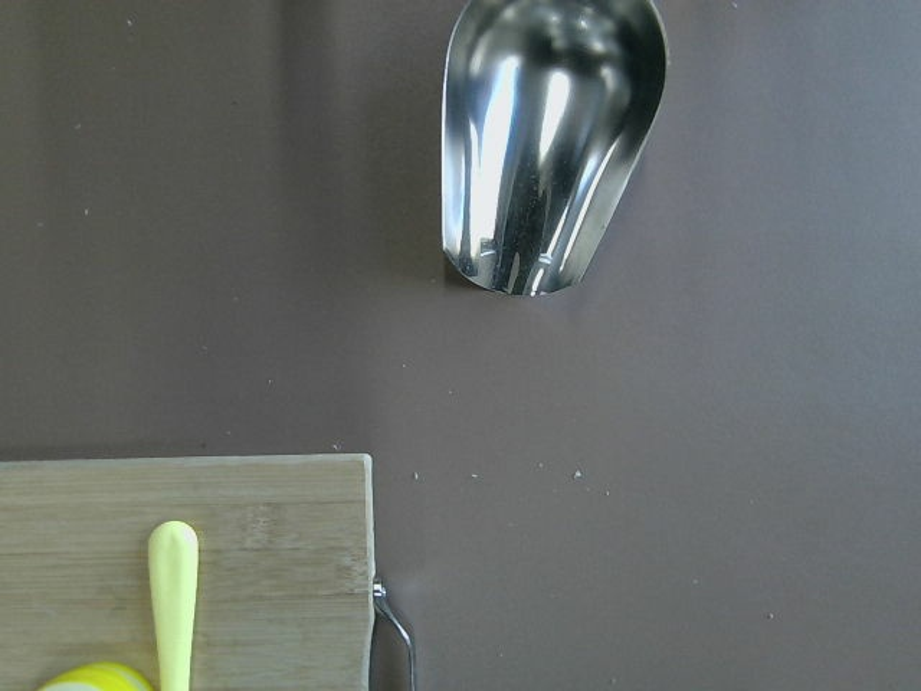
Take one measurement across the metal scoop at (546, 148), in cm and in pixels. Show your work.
Physical size: about 9.3 cm
Edge pixels: (442, 148), (642, 148)
Size in pixels = 642 - 442 = 200 px
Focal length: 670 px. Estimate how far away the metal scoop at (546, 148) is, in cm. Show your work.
Depth = focal length * physical size / size in pixels = 670 * 9.3 / 200 = 31.2 cm
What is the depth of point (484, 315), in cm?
33.6
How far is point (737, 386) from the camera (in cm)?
33.7
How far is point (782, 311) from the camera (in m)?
0.34
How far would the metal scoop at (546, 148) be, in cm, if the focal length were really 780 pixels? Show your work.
Depth = focal length * physical size / size in pixels = 780 * 9.3 / 200 = 36.3 cm
